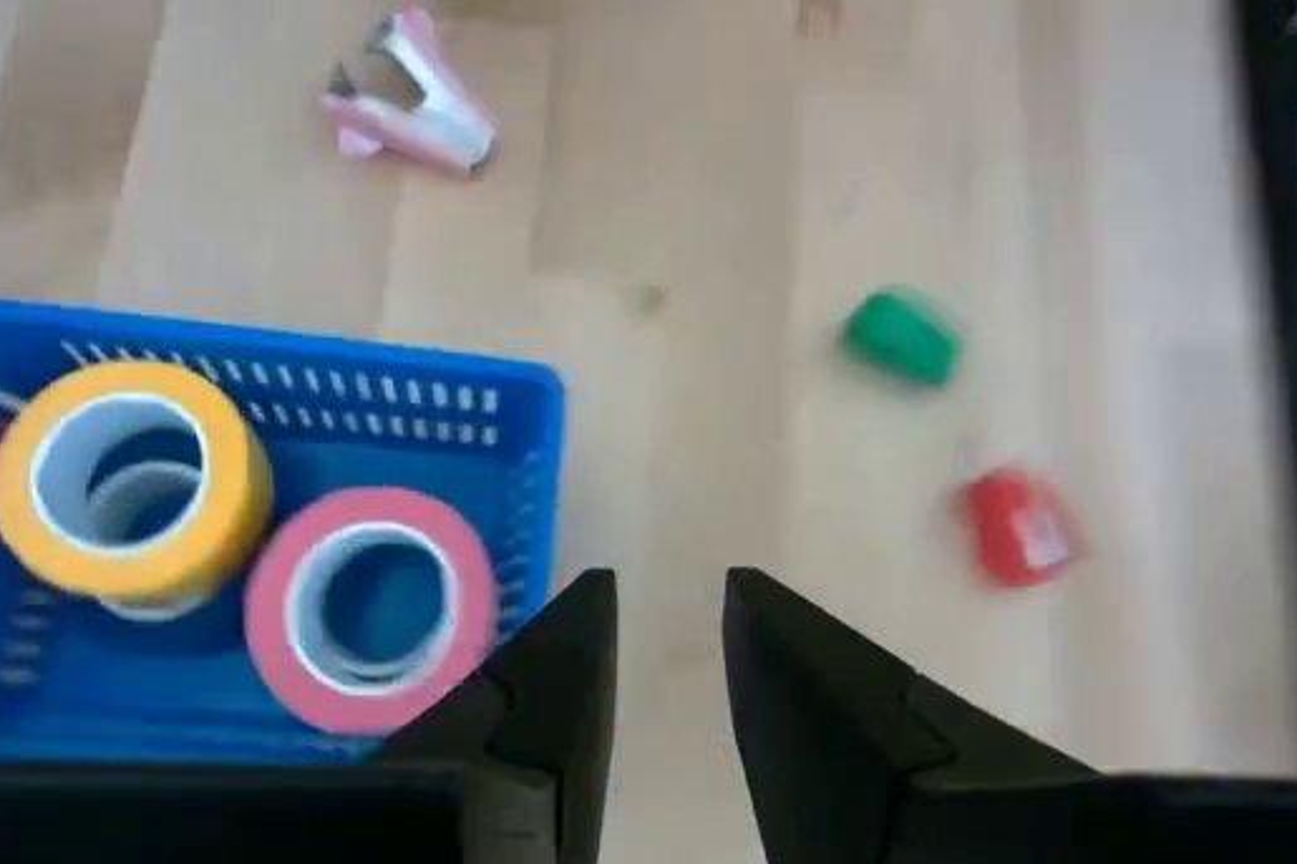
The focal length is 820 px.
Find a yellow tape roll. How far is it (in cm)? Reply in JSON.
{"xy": [112, 401], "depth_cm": 20.6}
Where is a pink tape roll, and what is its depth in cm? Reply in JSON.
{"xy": [351, 696], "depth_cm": 19.9}
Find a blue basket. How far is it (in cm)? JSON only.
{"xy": [6, 671], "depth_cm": 21.3}
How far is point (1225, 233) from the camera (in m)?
0.321
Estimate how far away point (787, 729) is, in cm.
8.0
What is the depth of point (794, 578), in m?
0.270
